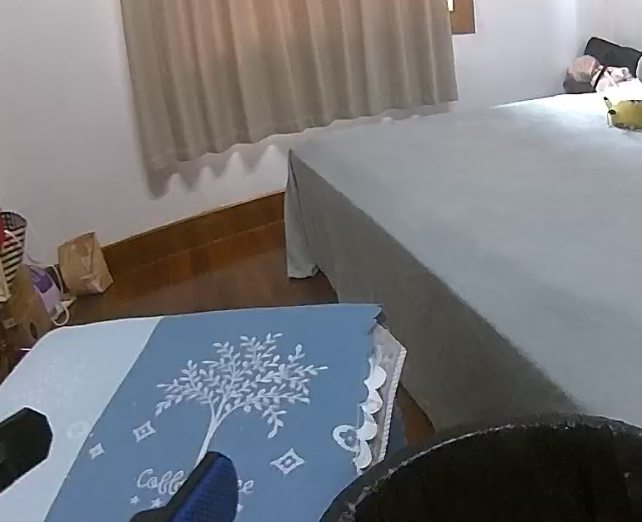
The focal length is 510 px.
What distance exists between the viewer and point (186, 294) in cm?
212.3

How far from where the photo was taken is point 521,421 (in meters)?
0.400

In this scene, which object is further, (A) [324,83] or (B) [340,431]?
(A) [324,83]

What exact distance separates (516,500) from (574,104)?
1979mm

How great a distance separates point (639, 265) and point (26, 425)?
80.4 cm

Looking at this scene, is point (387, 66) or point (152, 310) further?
point (387, 66)

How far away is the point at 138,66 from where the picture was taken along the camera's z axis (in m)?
2.073

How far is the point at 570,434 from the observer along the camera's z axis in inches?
14.82

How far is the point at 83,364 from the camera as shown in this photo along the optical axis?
691 millimetres

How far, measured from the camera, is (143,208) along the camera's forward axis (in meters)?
2.401

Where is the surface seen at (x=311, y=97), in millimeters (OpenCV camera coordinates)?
(-70, -765, 2338)

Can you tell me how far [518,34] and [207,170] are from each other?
1839 millimetres

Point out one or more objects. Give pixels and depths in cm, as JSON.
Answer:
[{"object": "blue cloth", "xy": [244, 398], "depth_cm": 54.9}, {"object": "black-lined trash bin", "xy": [353, 514], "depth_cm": 35.6}, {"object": "grey bed", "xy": [611, 239], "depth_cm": 78.4}, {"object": "yellow toy", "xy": [632, 112], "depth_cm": 154.1}]

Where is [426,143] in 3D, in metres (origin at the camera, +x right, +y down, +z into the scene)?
(0.324, -0.376, 1.584)

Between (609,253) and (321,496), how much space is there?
0.623m

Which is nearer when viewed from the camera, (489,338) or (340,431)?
(340,431)

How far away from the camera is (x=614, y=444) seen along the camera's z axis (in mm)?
353

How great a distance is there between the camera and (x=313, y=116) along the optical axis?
237.2 centimetres
